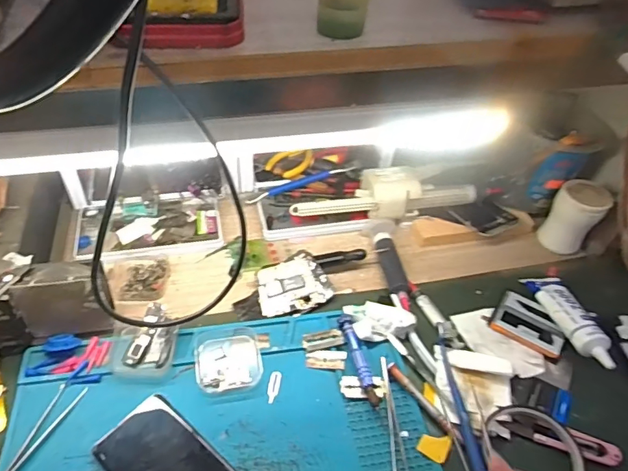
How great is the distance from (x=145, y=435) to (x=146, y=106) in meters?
0.283

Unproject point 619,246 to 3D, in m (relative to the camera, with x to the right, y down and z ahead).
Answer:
(0.371, 0.013, 0.611)

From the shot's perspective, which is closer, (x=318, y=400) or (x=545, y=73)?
(x=545, y=73)

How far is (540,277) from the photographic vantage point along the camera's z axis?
1.964 feet

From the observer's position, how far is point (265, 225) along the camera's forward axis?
62.5 cm

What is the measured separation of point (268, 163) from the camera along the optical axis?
2.218 feet

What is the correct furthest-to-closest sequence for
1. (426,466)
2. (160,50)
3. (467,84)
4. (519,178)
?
(519,178)
(426,466)
(467,84)
(160,50)

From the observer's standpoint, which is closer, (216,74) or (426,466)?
(216,74)

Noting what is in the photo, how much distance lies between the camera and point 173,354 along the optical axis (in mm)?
477

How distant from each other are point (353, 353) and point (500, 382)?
14.8 centimetres

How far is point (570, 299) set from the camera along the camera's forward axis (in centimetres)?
55.1

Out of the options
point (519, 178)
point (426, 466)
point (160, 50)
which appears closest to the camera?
point (160, 50)

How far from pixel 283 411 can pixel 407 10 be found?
1.201ft

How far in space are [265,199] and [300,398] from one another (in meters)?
0.293

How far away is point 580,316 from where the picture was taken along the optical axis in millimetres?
523

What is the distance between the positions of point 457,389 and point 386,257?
0.560 ft

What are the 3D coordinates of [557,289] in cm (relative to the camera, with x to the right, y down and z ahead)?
(27.6, 6.1, 56.8)

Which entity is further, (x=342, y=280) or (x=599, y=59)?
(x=342, y=280)

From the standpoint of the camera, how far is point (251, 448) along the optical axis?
43.0cm

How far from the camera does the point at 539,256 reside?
616 mm

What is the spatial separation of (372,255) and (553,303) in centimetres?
20.5

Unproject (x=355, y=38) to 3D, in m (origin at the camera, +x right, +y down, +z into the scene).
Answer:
(0.029, -0.143, 0.353)

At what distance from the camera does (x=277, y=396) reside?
1.525 feet
